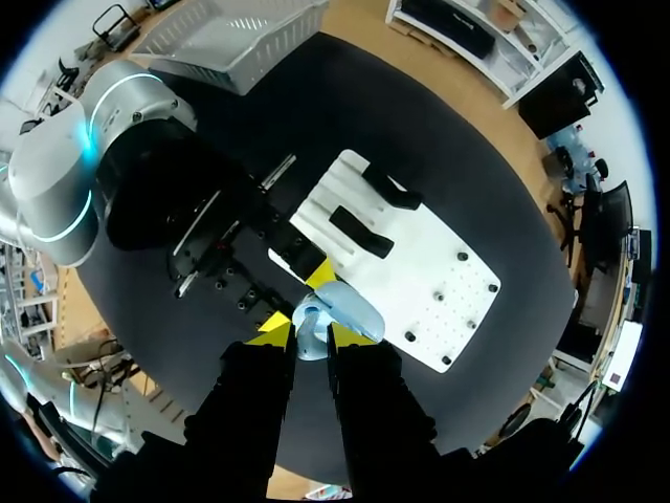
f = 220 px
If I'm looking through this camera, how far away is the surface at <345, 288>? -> ~12.4 cm
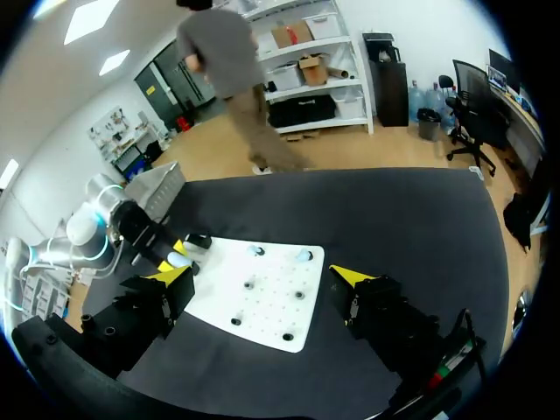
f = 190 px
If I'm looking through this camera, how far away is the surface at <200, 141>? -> ~307.8 cm
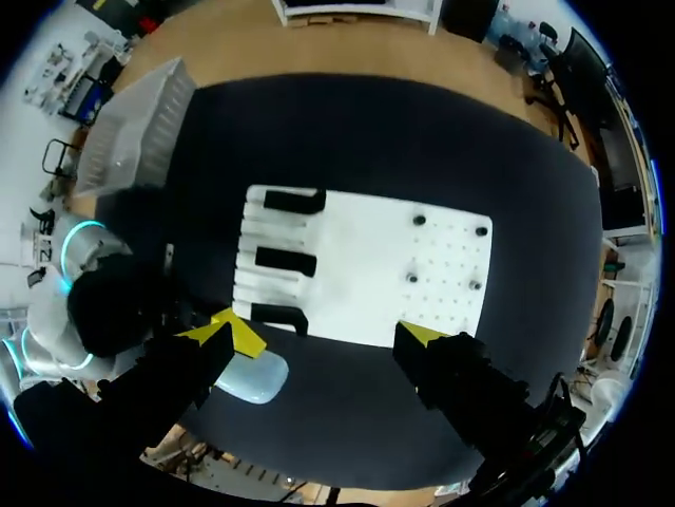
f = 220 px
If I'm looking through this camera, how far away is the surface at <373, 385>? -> ~22.8 cm
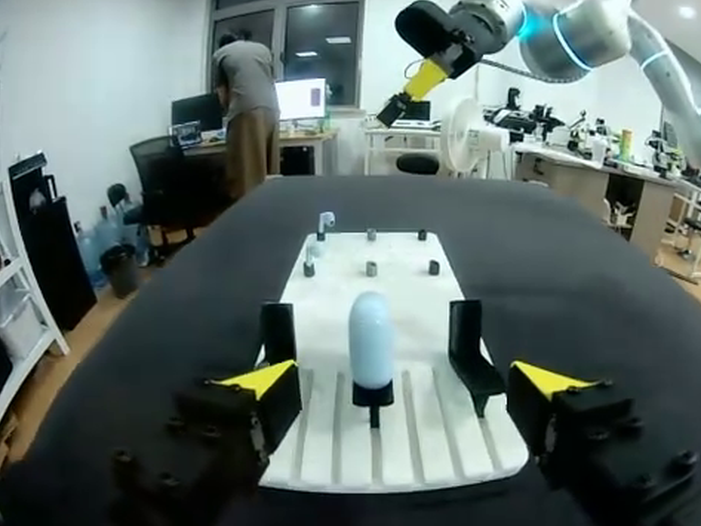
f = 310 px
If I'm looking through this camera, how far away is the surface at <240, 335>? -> ~22.9 cm
